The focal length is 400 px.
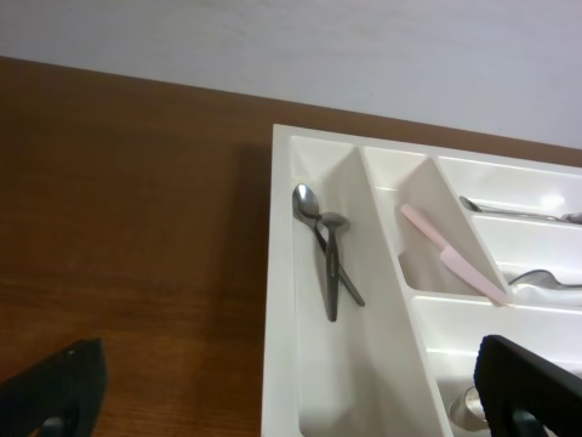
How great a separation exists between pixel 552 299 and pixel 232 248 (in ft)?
0.934

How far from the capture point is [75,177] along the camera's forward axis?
386 mm

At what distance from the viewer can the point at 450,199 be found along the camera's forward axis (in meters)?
0.379

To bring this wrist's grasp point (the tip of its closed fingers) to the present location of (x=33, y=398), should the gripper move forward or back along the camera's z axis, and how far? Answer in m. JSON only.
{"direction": "back", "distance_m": 0.025}

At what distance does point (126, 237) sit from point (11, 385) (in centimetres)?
28.2

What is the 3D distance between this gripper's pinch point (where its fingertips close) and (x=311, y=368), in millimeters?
185

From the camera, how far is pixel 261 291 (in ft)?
1.026

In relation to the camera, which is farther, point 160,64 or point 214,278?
point 160,64

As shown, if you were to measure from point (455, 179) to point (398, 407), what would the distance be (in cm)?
28.6

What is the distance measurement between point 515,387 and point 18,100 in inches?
23.05

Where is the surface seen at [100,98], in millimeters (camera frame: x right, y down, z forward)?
(-253, -158, 521)

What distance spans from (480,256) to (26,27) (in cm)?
65.4

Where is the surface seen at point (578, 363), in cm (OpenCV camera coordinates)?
(22.7, 11.4, 30.5)

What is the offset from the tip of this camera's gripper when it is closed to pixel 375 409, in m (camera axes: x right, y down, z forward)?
(0.054, 0.088, 0.155)

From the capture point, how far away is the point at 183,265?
0.321m

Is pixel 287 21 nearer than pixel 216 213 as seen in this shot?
No

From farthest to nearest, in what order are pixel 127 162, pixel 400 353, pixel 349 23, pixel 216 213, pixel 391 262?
pixel 349 23 > pixel 127 162 > pixel 216 213 > pixel 391 262 > pixel 400 353

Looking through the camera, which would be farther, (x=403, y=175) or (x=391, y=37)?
(x=391, y=37)

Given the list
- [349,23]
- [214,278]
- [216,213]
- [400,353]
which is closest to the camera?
[400,353]

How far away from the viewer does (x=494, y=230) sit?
35.7 cm

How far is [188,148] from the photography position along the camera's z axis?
459mm

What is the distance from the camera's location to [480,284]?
11.65 inches

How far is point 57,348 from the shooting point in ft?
0.824

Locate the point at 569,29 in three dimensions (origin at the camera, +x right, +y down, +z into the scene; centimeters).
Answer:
(38.2, -25.9, 53.2)

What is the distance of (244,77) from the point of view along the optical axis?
0.588 m

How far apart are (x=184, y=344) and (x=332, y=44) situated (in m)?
0.460

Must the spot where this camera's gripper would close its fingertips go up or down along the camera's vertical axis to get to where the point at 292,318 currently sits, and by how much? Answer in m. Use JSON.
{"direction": "down", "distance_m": 0.027}
